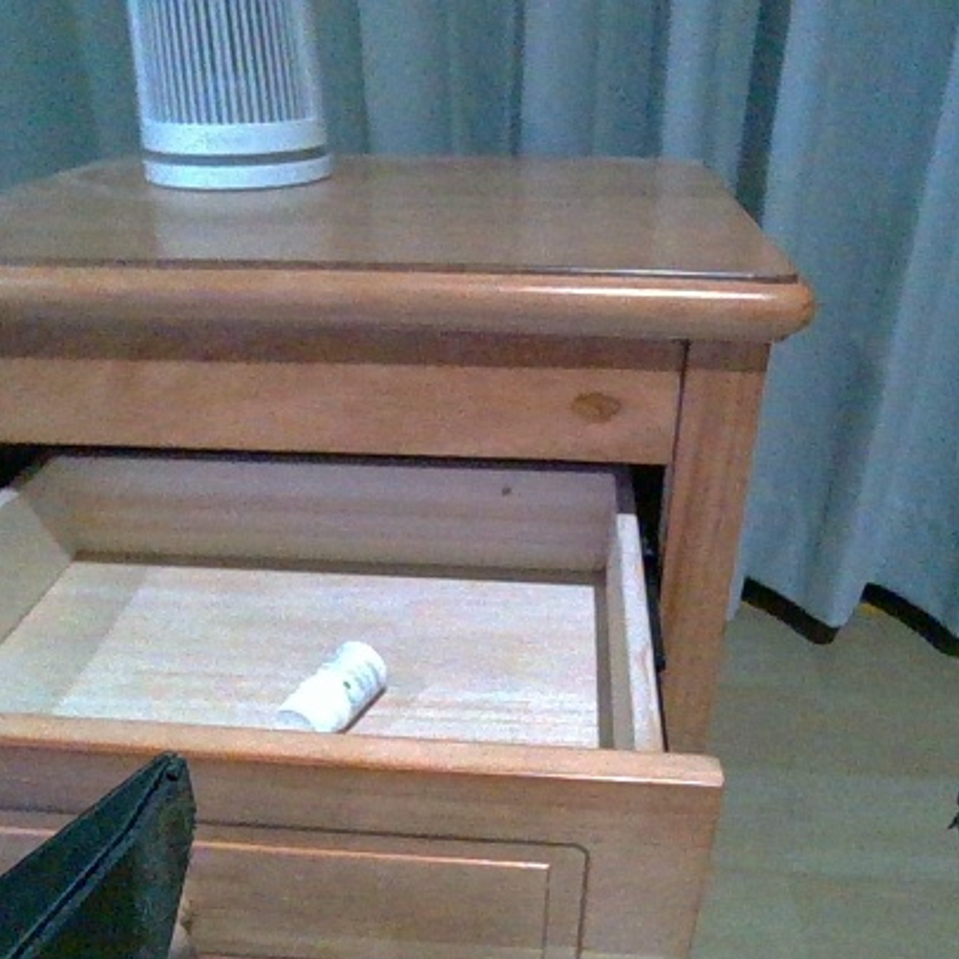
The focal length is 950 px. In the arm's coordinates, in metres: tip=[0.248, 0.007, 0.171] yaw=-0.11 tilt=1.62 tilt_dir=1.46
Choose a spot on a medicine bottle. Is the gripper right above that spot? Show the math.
Medicine bottle: at (335, 690)
Spot straight below the gripper: below the image
Offset right in the image: about -0.091 m
Offset up in the image: about 0.301 m
Image right, in the arm's axes = (cos(yaw), sin(yaw)) = (cos(-0.11), sin(-0.11)) = (0.994, -0.110)
Image up, in the arm's axes = (-sin(yaw), cos(yaw)) = (0.110, 0.994)
Move = offset right * image right + offset up * image up = -0.091 * (0.994, -0.110) + 0.301 * (0.110, 0.994) = (-0.057, 0.309) m
Goal = tip + move = (0.248, 0.007) + (-0.057, 0.309) = (0.191, 0.316) m
Length of the move = sqrt((-0.057)^2 + 0.309^2) = 0.314 m
Lined up (within 0.02 m)? 0.314 >= 0.02, so no
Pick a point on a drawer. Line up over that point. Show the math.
Drawer: at (422, 818)
Spot straight below the gripper: below the image
Offset right in the image: about -0.035 m
Offset up in the image: about 0.154 m
Image right, in the arm's axes = (cos(yaw), sin(yaw)) = (cos(-0.11), sin(-0.11)) = (0.994, -0.110)
Image up, in the arm's axes = (-sin(yaw), cos(yaw)) = (0.110, 0.994)
Move = offset right * image right + offset up * image up = -0.035 * (0.994, -0.110) + 0.154 * (0.110, 0.994) = (-0.018, 0.157) m
Goal = tip + move = (0.248, 0.007) + (-0.018, 0.157) = (0.230, 0.164) m
Length of the move = sqrt((-0.018)^2 + 0.157^2) = 0.158 m
Lined up before moving (within 0.02 m)? 0.158 >= 0.02, so no
